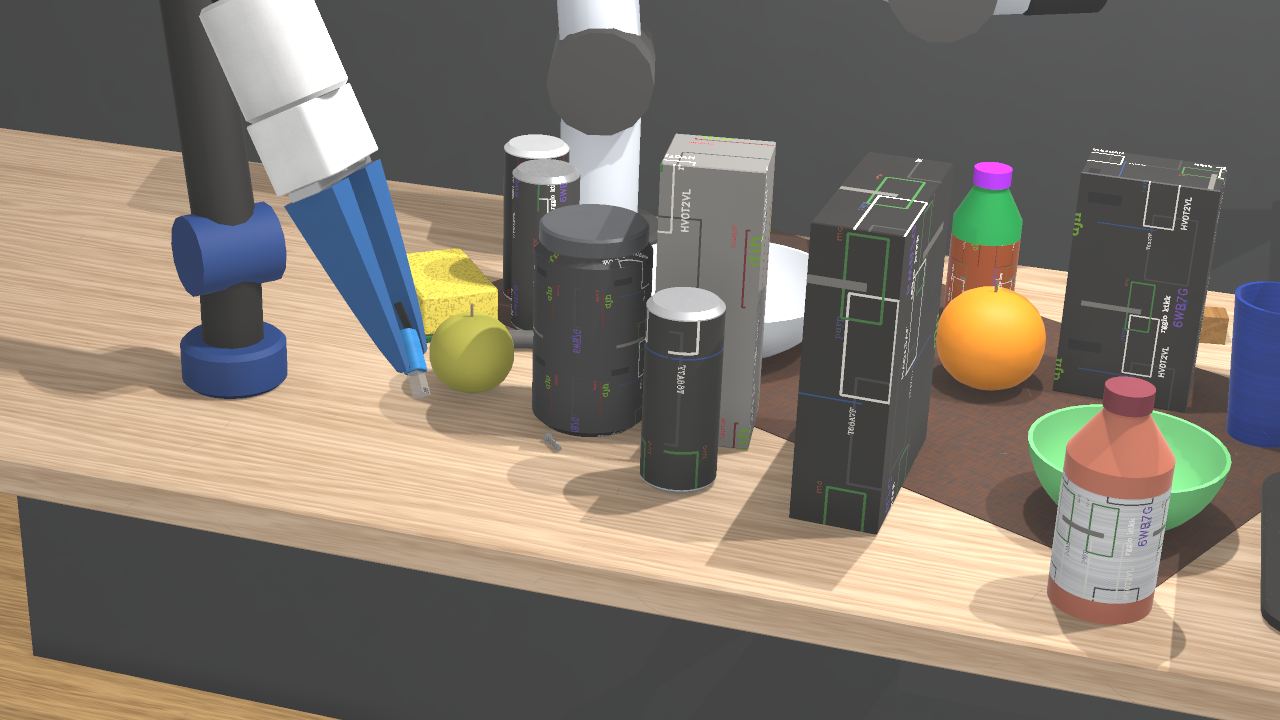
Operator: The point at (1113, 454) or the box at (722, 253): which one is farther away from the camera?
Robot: It would be the box at (722, 253).
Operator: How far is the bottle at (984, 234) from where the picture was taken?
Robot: Its depth is about 5.2 ft.
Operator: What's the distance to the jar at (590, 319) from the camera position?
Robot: The depth is 4.6 ft.
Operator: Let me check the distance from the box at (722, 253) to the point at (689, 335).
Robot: Approximately 0.3 ft.
